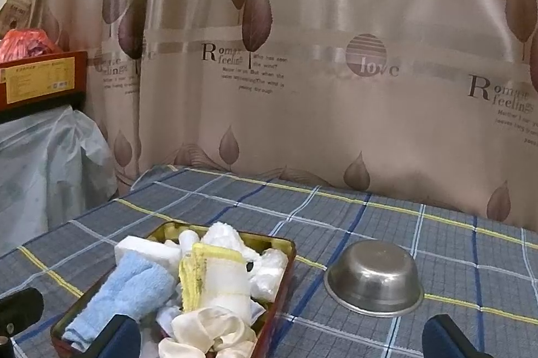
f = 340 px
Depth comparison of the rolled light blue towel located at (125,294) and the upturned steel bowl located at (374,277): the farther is the upturned steel bowl.
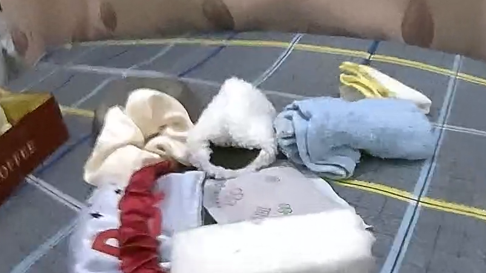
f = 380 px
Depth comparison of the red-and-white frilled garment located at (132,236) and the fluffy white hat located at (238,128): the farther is the fluffy white hat.
